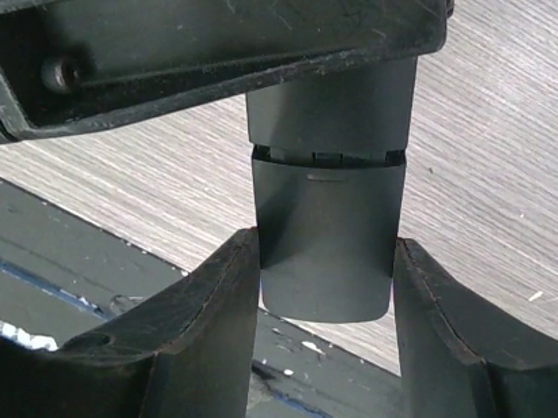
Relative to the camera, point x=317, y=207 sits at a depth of 5.3 inches.
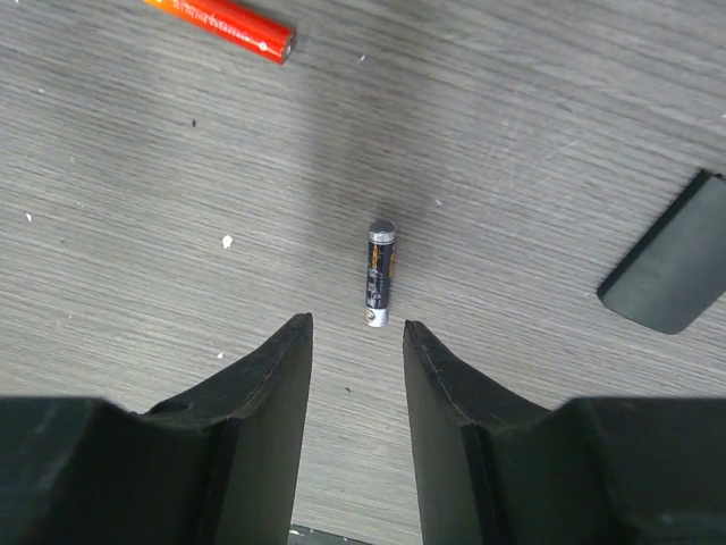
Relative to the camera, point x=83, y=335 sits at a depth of 8.1 inches.
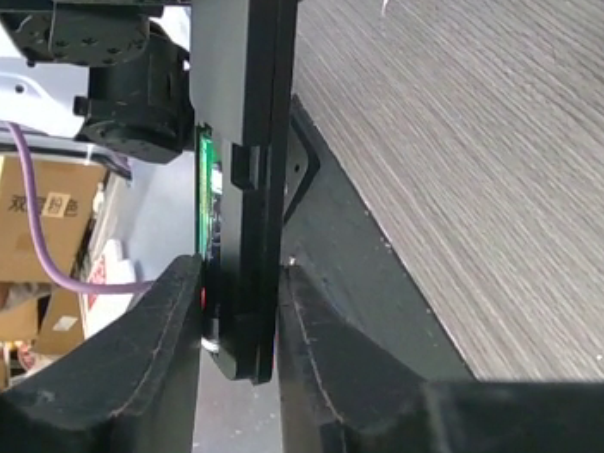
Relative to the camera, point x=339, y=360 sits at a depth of 3.5 inches.
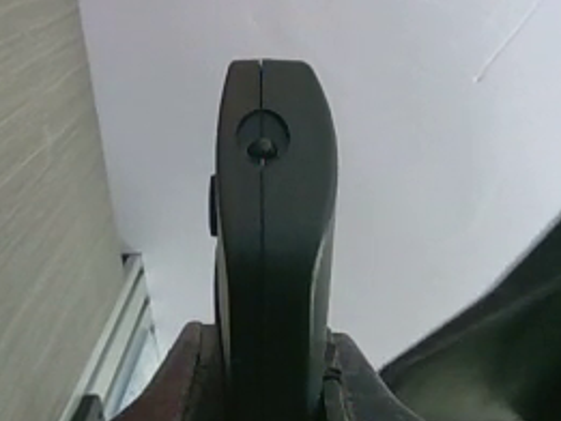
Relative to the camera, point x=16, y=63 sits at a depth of 19.2 inches.
